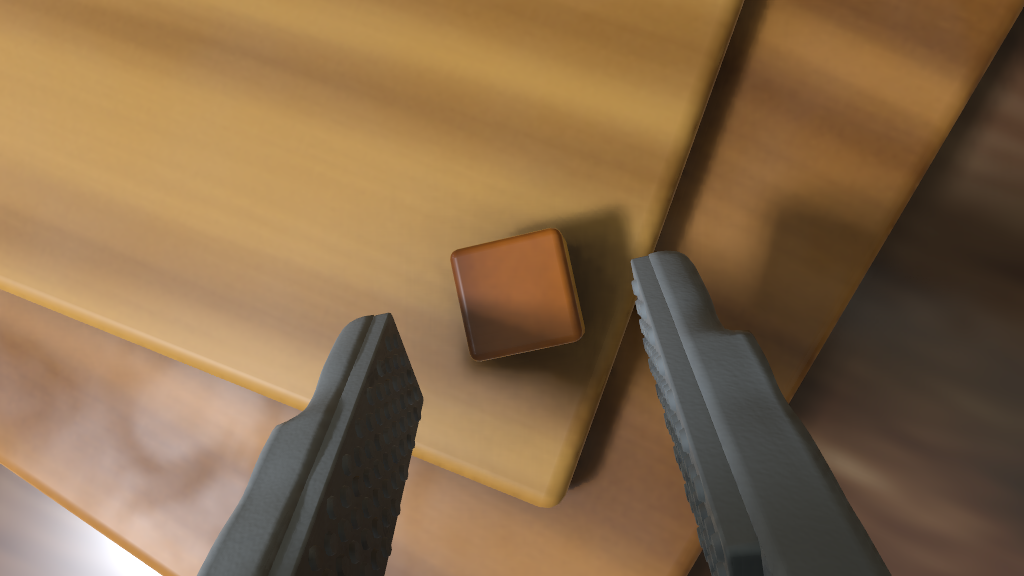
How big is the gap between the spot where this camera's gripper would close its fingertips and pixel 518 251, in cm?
1.3

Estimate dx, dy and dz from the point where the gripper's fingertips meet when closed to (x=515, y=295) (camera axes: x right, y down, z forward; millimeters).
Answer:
(-1, -3, -5)

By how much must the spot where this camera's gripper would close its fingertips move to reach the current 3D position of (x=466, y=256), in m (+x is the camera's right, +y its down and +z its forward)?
(-0.012, -0.011, -0.003)

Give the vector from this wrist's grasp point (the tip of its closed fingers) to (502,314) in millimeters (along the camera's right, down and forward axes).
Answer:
(-4, 1, -5)

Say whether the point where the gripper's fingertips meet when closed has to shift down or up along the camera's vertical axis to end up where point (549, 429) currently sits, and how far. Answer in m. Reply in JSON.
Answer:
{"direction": "down", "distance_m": 0.028}

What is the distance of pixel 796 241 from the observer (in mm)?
168

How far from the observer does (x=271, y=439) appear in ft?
0.341

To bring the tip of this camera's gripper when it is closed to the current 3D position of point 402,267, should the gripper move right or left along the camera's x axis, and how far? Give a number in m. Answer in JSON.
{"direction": "left", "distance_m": 0.028}

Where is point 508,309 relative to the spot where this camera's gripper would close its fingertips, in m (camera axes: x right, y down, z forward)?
(-0.003, 0.000, -0.005)

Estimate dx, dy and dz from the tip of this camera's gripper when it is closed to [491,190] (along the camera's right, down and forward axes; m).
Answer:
(-0.007, -0.027, 0.017)

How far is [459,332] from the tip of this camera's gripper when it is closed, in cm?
2.3

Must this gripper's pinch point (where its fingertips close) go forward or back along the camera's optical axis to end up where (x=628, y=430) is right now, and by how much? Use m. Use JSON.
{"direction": "forward", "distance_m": 0.026}

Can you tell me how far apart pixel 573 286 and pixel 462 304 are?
23 mm

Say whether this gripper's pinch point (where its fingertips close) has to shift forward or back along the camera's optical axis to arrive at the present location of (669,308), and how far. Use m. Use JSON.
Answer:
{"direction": "back", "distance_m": 0.037}

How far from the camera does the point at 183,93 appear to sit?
0.572ft

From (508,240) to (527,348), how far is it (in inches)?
0.89

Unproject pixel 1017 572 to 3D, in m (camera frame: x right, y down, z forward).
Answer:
(0.140, 0.079, 0.191)

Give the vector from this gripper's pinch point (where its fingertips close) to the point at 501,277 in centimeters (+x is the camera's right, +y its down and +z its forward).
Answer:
(-0.4, -0.6, -0.4)

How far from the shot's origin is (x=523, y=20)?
0.163 metres
